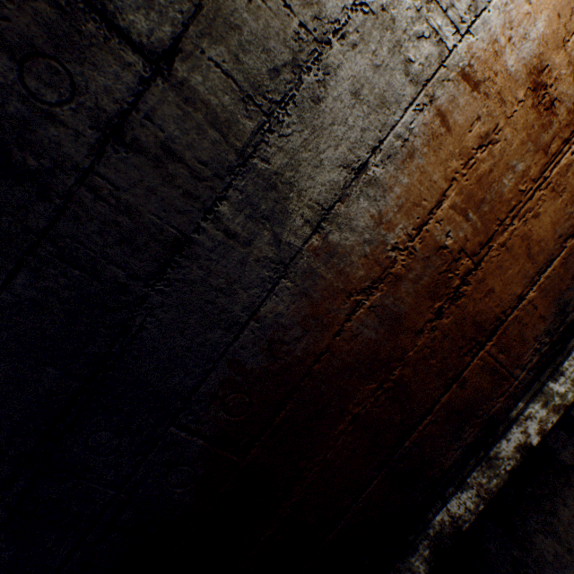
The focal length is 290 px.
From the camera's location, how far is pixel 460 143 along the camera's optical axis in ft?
3.57

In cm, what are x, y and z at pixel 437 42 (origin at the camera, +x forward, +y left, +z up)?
(98, -52, 84)

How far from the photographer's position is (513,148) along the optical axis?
1.14 metres

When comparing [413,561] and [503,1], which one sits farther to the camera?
[413,561]

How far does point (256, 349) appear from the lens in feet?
3.59

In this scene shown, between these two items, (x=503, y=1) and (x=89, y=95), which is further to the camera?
(x=503, y=1)

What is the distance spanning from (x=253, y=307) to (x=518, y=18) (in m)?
1.41

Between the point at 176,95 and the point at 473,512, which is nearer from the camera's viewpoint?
the point at 176,95

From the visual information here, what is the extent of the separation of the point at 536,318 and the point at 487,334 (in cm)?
28

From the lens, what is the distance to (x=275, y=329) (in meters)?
1.09

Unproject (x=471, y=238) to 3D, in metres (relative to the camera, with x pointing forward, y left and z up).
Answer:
(1.19, -0.77, 0.20)

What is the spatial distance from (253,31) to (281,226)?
22.5 inches

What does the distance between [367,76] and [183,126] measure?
628 mm

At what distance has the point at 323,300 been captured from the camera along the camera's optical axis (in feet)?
3.64

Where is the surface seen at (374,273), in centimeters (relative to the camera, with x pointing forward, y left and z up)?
(113, -34, 5)

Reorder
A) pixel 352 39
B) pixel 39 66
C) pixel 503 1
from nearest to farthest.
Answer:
pixel 39 66, pixel 352 39, pixel 503 1

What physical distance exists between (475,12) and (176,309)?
57.4 inches

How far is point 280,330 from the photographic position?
1097mm

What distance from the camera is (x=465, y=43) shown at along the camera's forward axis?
1007 mm

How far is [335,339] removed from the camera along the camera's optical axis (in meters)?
1.16

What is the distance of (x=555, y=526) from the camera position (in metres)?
1.26

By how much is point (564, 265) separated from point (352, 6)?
1.41m

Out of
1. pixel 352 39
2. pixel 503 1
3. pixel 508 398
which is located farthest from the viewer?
pixel 508 398
